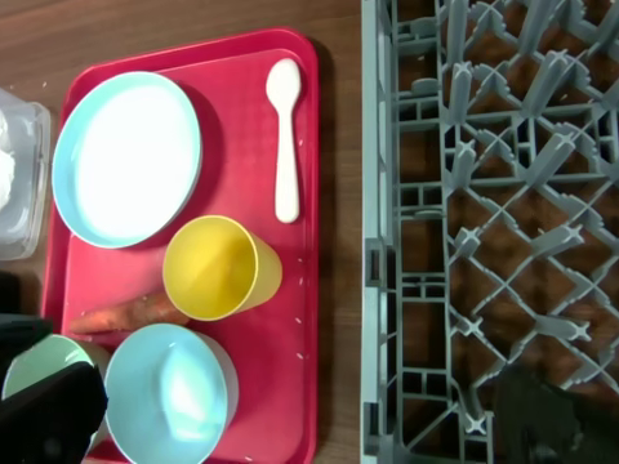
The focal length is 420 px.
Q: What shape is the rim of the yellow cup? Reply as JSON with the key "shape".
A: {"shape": "round"}
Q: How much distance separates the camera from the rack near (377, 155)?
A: About 259 millimetres
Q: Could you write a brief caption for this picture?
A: Tray of colourful tableware beside a dish rack
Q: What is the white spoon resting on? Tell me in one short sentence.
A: The white spoon is resting on the red tray.
